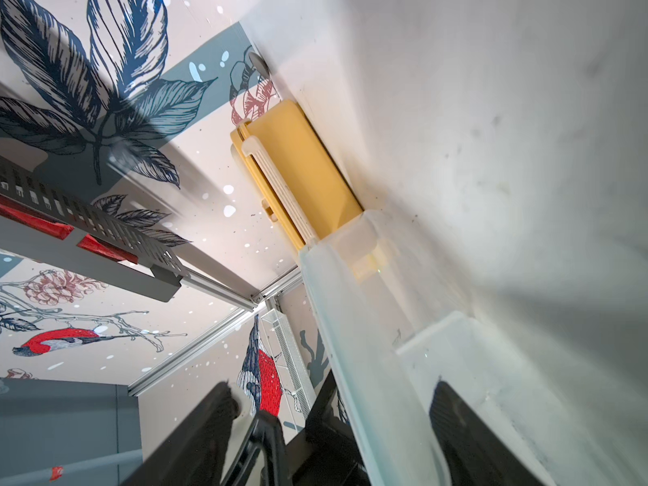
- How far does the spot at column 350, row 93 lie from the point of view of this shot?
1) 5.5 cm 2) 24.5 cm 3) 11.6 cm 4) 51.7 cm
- 3) 11.6 cm
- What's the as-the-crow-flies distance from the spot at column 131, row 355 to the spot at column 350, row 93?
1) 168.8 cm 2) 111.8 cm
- 2) 111.8 cm
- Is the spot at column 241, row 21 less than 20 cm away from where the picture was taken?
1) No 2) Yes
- 1) No
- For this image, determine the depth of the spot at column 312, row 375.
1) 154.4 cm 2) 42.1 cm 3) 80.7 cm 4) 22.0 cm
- 3) 80.7 cm
